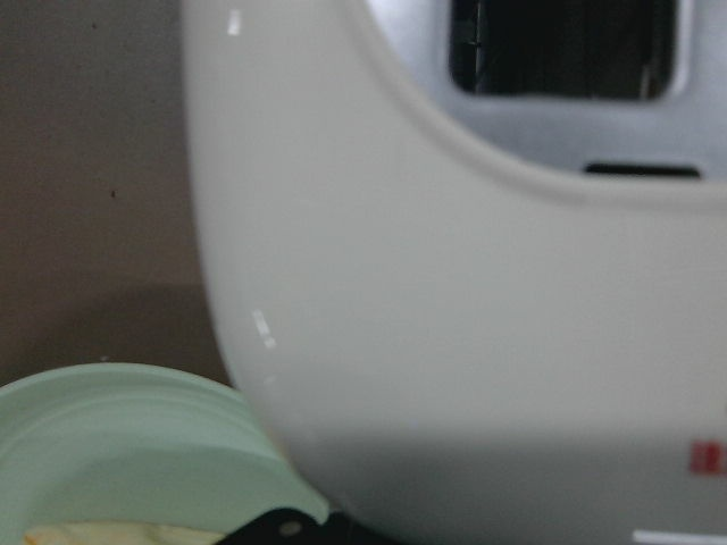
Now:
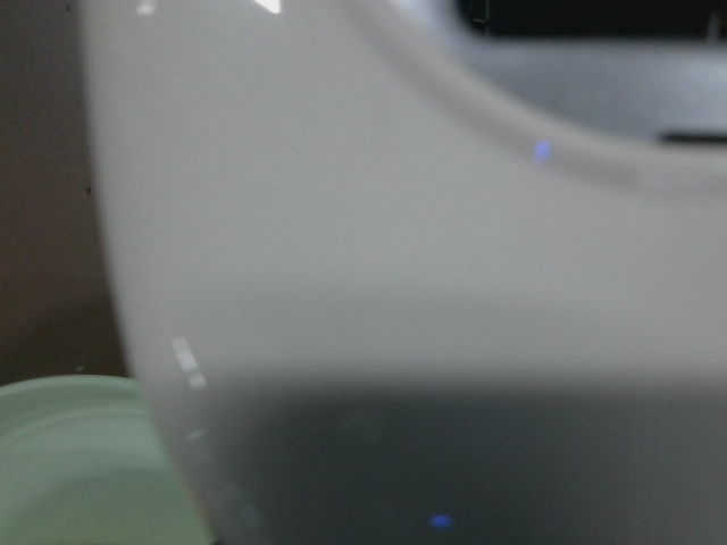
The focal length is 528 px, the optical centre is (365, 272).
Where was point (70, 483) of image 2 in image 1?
[95, 464]
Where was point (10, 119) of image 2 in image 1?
[40, 127]
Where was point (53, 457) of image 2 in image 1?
[80, 440]
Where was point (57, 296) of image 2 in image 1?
[83, 292]
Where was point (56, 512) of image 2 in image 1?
[81, 492]
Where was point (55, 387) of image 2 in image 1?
[85, 375]
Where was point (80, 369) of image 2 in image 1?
[104, 359]
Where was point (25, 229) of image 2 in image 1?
[53, 229]
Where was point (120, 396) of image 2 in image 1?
[145, 383]
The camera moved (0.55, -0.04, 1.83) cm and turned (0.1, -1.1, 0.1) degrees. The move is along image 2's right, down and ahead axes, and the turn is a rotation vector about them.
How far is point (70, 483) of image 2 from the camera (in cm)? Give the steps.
Same point in image 1: (95, 464)
Lens distortion: small
Without the rotation = (95, 464) rotated by (-0.1, 1.1, -0.1) degrees = (108, 464)
Shift in x = 108 - 70 = 38 px
Pixels from centre = 108 - 365 = -257 px
Depth = (focal length · move right - pixels from centre · move ahead) / shift = (528 · 0.55 - (-257) · 1.83) / 38 = (290.4 - (-470.31)) / 38 = 760.71 / 38 = 20.0 cm
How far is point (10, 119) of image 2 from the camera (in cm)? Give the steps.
Same point in image 1: (40, 127)
Lens distortion: small
Without the rotation = (40, 127) rotated by (-0.1, 1.1, -0.1) degrees = (54, 130)
Shift in x = 54 - 10 = 44 px
Pixels from centre = 54 - 365 = -311 px
Depth = (focal length · move right - pixels from centre · move ahead) / shift = (528 · 0.55 - (-311) · 1.83) / 44 = (290.4 - (-569.13)) / 44 = 859.53 / 44 = 19.5 cm
